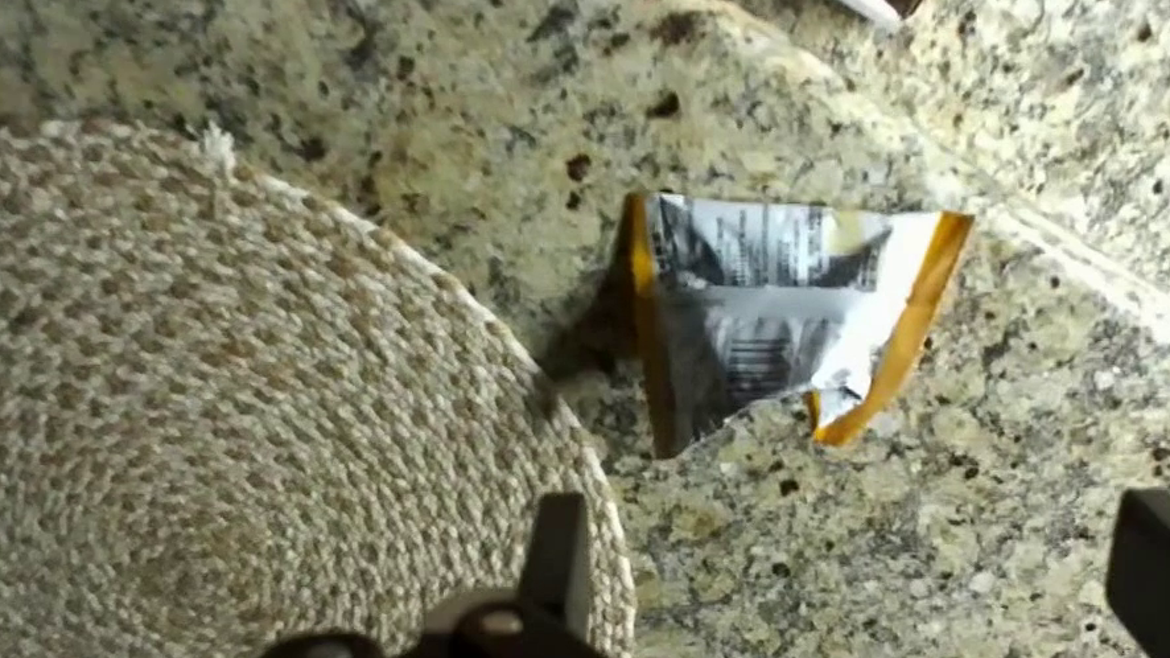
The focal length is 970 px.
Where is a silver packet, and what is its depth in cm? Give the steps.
Position in the image: (752, 308)
Edges: (637, 322), (921, 341)
Apparent size = √((921 - 637)² + (341 - 322)²) = 285 px
True size ≈ 9.4 cm
Depth = focal length · true size / apparent size = 970 · 9.4 / 285 = 32.0 cm
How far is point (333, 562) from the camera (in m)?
0.41
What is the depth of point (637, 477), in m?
0.38
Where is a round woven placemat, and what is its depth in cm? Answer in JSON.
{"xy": [156, 422], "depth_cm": 38.4}
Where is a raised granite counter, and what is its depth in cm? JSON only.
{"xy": [923, 578], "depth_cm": 38.4}
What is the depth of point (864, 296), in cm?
30.1
